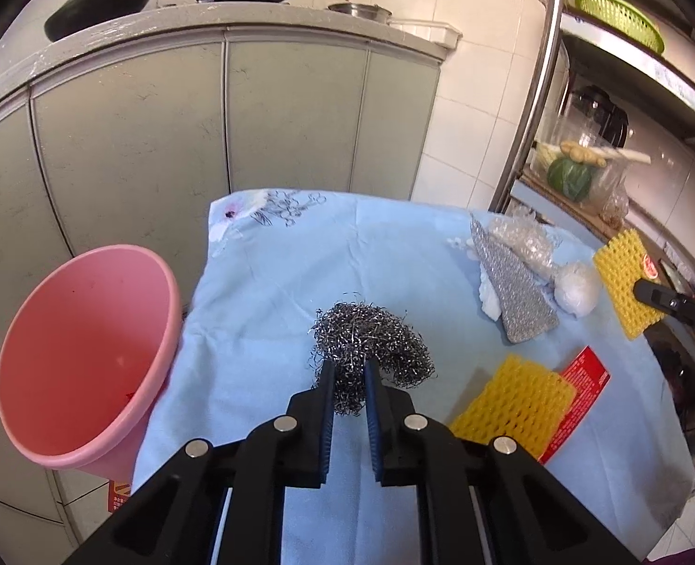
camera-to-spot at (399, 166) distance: 1005 mm
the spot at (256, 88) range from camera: 492 mm
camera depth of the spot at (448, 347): 205 mm
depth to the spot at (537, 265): 276 mm
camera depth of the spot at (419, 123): 919 mm
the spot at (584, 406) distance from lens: 145 mm
